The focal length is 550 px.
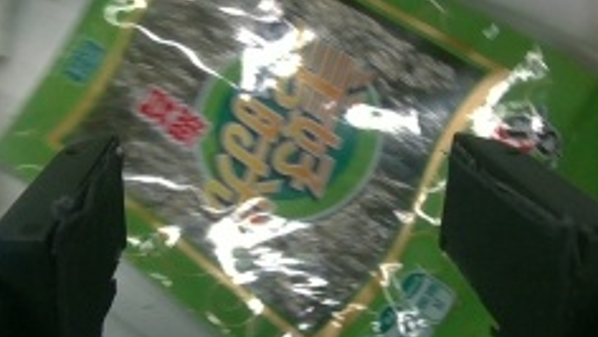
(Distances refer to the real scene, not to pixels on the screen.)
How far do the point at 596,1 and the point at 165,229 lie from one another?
12.2 centimetres

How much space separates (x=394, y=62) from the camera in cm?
14.6

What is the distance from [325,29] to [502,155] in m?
0.071

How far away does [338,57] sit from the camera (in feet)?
0.484

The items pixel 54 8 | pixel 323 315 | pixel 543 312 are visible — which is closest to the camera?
pixel 543 312

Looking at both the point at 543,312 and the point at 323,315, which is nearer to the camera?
the point at 543,312

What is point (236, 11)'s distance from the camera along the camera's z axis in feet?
0.498

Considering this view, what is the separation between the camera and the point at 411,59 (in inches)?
5.71

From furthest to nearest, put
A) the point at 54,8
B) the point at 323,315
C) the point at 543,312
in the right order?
1. the point at 54,8
2. the point at 323,315
3. the point at 543,312

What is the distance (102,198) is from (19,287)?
22 millimetres

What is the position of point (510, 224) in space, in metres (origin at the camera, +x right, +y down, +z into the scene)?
(0.030, 0.008, 0.083)

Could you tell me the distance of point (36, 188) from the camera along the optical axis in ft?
0.250

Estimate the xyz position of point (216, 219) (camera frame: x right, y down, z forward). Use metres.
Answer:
(-0.022, 0.013, 0.144)

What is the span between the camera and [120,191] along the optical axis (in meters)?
0.095

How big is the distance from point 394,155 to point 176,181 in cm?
5.7

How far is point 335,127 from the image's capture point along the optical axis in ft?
0.476

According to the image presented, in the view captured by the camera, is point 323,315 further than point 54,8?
No

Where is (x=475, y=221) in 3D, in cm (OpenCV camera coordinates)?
(2.8, 0.8, 9.3)

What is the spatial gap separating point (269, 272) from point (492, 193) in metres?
0.069

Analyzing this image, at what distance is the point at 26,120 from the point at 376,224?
0.329 feet

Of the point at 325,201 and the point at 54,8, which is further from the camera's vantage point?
the point at 54,8

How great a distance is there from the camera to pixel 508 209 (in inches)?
3.28

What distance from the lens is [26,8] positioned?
0.177 metres
